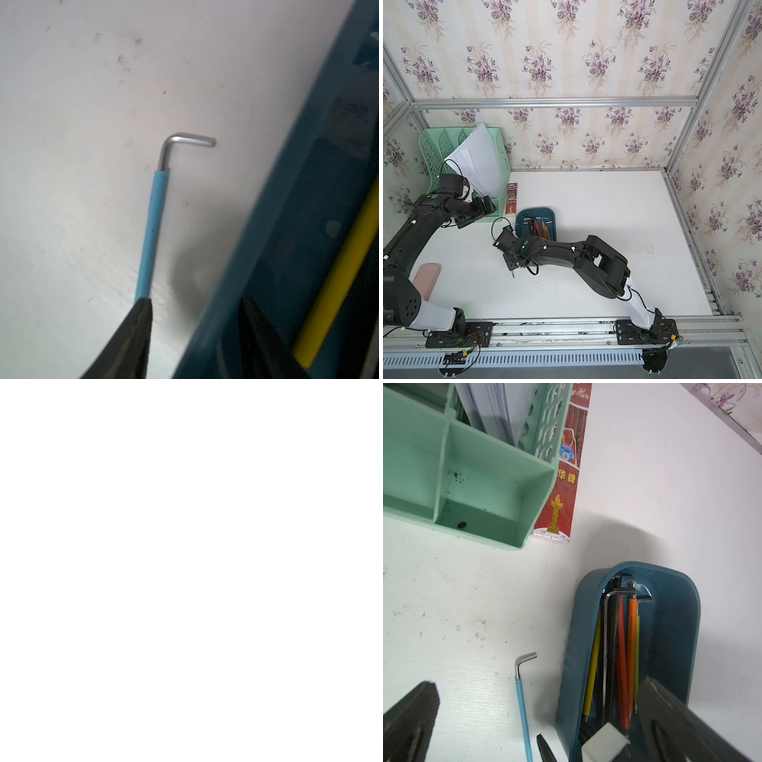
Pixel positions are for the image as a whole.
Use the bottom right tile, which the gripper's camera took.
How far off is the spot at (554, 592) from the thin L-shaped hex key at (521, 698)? approx. 12.7 centimeters
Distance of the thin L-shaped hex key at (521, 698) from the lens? approx. 25.4 centimeters
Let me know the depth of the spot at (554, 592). approx. 27.4 centimeters
